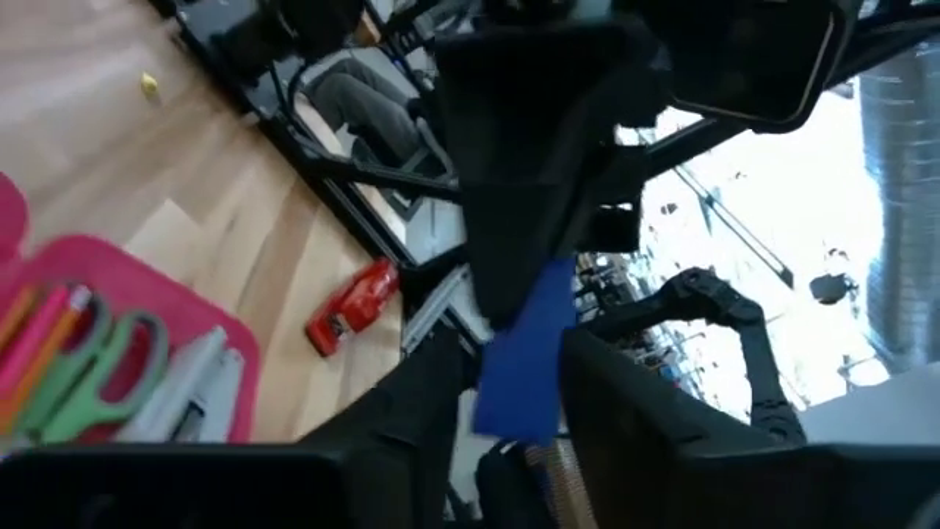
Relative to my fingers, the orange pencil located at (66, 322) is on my left.
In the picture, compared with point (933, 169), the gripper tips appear lower.
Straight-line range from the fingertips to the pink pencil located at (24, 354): 0.26m.
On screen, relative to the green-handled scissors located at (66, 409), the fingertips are higher.
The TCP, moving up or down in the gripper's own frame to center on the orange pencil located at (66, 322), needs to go 0.06m down.
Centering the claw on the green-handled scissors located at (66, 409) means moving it 0.21m left and 0.09m down.
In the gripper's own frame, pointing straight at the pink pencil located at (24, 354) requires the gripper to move down.
